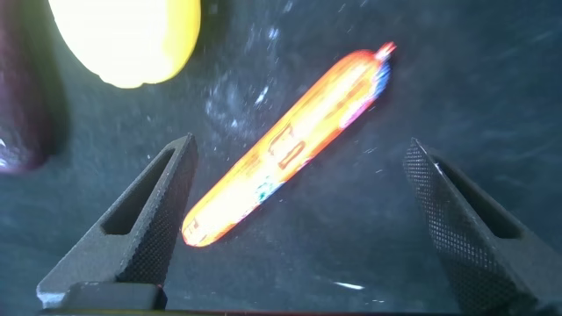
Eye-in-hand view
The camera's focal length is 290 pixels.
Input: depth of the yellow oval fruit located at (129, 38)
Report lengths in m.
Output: 0.127
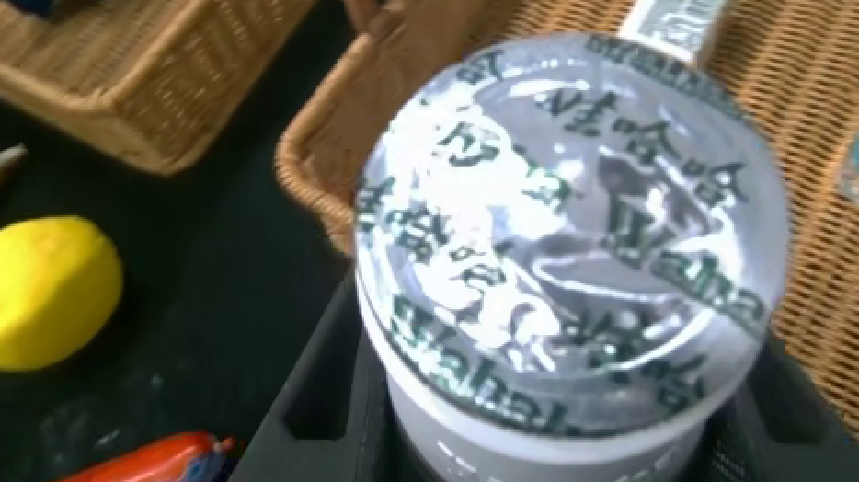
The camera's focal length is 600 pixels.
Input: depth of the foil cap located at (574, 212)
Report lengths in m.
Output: 0.076
